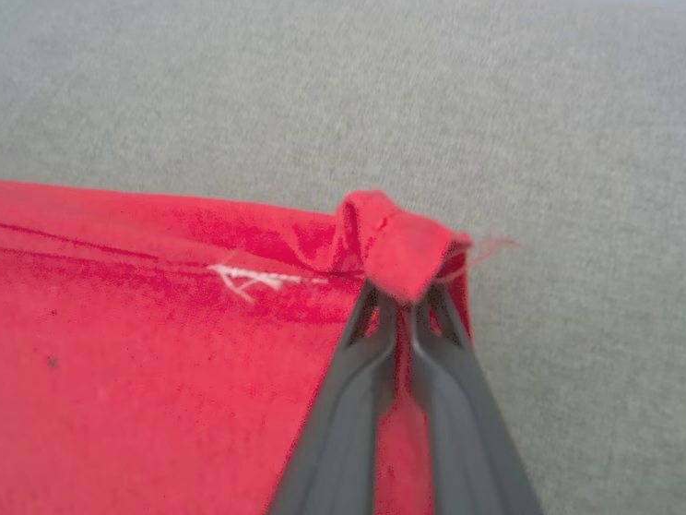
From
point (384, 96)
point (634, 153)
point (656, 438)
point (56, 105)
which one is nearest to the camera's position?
point (656, 438)

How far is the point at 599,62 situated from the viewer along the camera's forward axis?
22.7 cm

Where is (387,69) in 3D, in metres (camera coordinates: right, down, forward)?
(0.026, -0.106, 0.254)

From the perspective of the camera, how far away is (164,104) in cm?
27.7

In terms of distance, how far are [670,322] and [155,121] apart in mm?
283

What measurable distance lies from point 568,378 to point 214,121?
224mm

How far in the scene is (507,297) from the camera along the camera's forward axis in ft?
0.619

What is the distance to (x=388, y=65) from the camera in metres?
0.255

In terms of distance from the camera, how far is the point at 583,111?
0.711 feet

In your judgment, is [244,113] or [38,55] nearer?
[244,113]

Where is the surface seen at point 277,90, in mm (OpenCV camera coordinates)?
(-36, -95, 263)

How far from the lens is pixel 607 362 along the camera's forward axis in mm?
170

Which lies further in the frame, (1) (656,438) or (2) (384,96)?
(2) (384,96)

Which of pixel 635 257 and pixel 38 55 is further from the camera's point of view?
pixel 38 55

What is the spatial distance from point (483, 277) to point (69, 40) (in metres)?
0.324

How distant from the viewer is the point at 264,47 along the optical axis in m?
0.282

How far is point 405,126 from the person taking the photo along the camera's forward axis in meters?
0.234

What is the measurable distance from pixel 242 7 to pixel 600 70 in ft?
0.745

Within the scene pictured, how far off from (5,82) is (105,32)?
7.4 cm

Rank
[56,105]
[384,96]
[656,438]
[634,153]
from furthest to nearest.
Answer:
[56,105]
[384,96]
[634,153]
[656,438]

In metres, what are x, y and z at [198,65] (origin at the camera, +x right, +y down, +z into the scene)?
(-0.087, -0.117, 0.287)

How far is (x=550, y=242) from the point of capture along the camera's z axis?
19.4 centimetres

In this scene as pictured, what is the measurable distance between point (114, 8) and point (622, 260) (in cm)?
36.6
